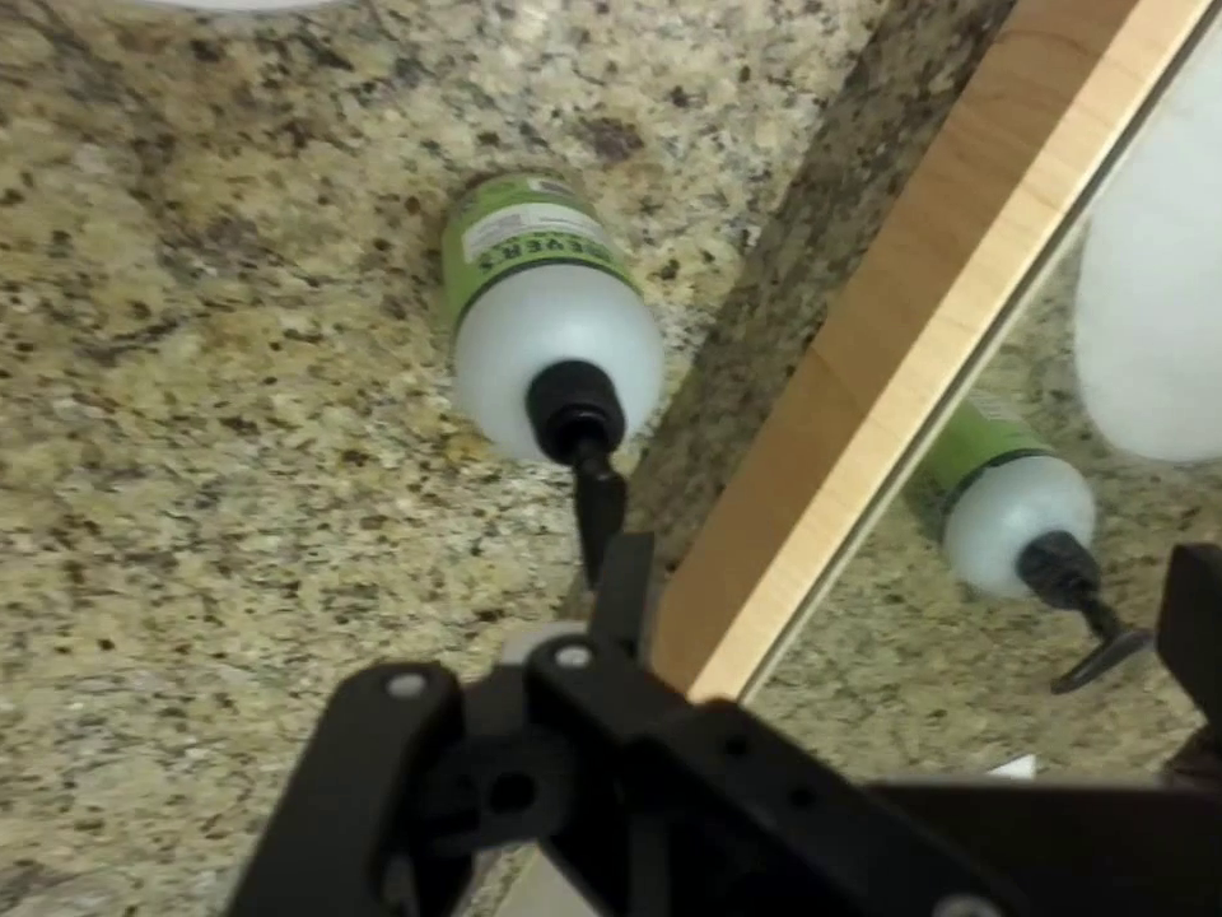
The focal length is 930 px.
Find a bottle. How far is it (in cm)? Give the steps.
Pixel: (1003, 498)
Opposite edges: (975, 589), (1091, 493)
Apparent span = sqrt((1091 - 975)^2 + (589 - 493)^2) = 151 px
Actual span ≈ 6.4 cm
Distance from the camera = focal length * actual span / apparent span = 930 * 6.4 / 151 = 39.4 cm
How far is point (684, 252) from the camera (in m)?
0.403
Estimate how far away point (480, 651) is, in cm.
49.8
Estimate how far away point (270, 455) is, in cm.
40.4
